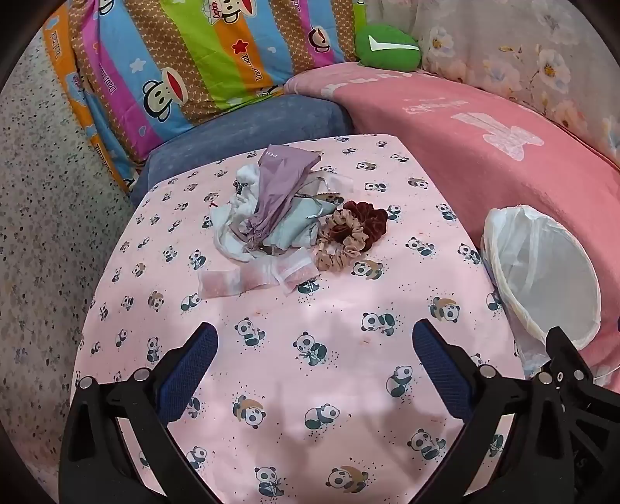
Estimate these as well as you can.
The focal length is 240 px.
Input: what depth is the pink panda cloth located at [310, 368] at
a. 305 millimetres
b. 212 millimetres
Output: b. 212 millimetres
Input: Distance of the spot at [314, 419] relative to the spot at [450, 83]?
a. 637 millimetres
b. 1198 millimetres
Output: b. 1198 millimetres
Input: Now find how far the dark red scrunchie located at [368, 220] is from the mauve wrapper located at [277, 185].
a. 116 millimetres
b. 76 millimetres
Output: a. 116 millimetres
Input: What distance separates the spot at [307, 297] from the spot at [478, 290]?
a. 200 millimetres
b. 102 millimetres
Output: a. 200 millimetres
